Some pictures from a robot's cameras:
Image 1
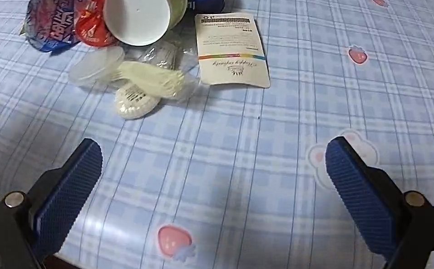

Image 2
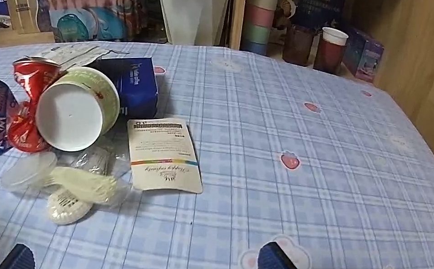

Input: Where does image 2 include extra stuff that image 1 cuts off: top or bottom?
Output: top
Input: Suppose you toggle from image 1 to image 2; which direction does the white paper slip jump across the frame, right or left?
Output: left
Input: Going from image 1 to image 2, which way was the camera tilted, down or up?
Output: up
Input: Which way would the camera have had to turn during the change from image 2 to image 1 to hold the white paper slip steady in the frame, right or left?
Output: right
